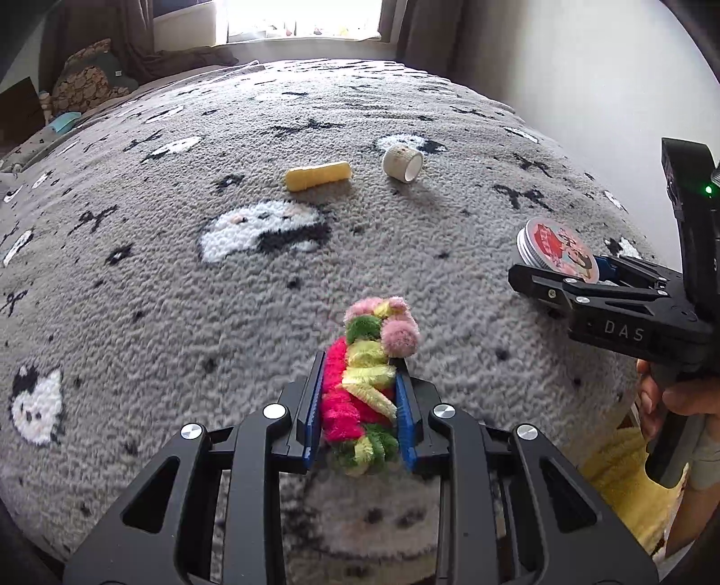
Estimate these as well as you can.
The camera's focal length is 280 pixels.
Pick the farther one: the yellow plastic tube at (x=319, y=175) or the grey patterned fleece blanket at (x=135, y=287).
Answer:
the yellow plastic tube
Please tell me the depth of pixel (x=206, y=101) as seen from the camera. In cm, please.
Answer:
about 40.7 cm
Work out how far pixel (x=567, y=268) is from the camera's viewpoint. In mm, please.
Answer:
about 139 mm
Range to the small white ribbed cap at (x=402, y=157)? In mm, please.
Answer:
about 223 mm
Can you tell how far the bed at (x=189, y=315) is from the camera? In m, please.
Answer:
about 0.137 m
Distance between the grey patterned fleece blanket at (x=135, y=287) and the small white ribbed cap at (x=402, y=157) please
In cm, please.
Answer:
about 23.5 cm
